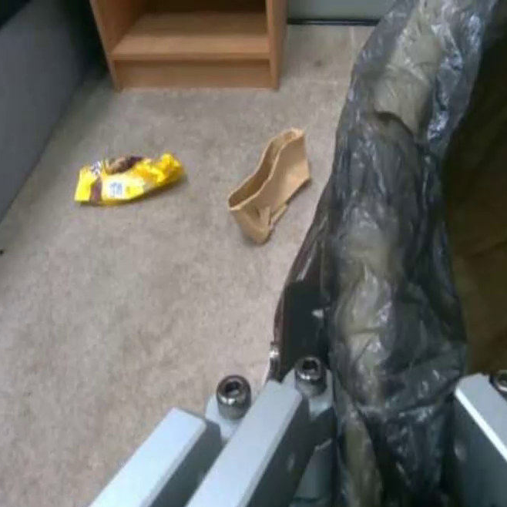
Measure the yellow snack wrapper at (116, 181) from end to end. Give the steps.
True size ≈ 18.9 cm
Edge pixels: (75, 186), (183, 173)
Apparent size = √((183 − 75)² + (186 − 173)²) = 109 px
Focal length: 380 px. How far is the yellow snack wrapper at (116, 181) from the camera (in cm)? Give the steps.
Distance from the camera = focal length × true size / apparent size = 380 × 18.9 / 109 = 65.9 cm
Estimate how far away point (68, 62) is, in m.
0.848
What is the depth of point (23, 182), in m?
0.706
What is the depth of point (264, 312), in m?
0.535
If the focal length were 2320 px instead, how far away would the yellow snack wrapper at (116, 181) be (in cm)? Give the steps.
Distance from the camera = focal length × true size / apparent size = 2320 × 18.9 / 109 = 402.3 cm
